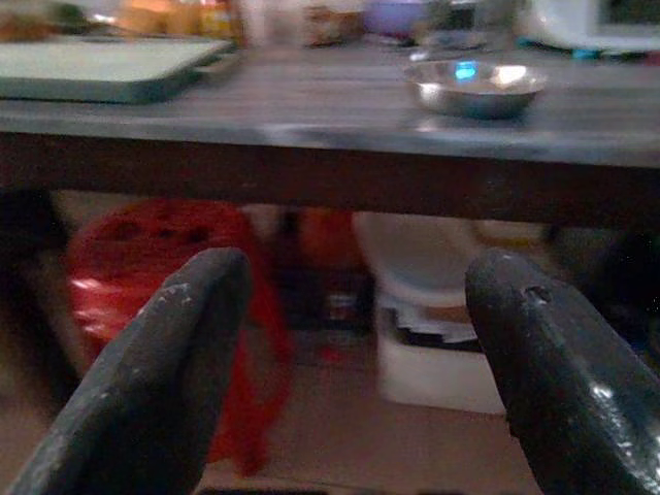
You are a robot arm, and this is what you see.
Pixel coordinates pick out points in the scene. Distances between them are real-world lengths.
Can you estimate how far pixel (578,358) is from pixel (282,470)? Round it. About 0.88 metres
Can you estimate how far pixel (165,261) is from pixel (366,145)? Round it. About 0.38 metres
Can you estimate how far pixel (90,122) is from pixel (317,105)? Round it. About 0.21 metres
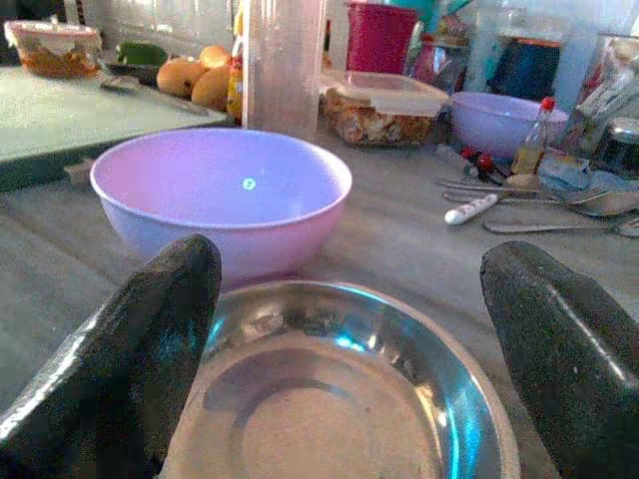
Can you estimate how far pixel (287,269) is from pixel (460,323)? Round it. About 0.10 metres
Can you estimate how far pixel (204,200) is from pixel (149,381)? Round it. About 0.22 metres
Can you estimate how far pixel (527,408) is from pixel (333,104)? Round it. About 0.44 metres
